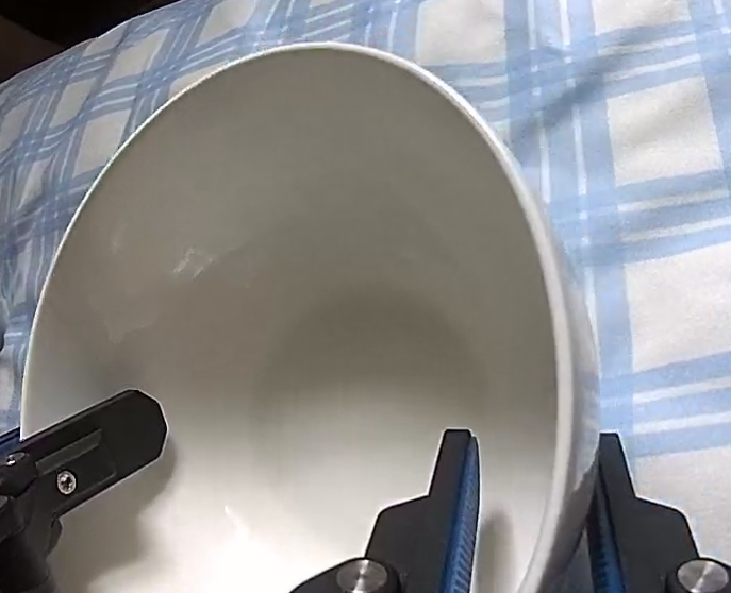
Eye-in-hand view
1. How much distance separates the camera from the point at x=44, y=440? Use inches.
5.3 inches
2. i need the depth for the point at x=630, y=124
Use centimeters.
16.1 centimeters
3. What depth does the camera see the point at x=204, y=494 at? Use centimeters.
16.4 centimeters
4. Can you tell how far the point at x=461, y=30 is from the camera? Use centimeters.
19.4 centimeters
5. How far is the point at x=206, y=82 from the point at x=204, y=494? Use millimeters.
101 millimeters
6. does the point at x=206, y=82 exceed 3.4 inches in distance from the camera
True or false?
true
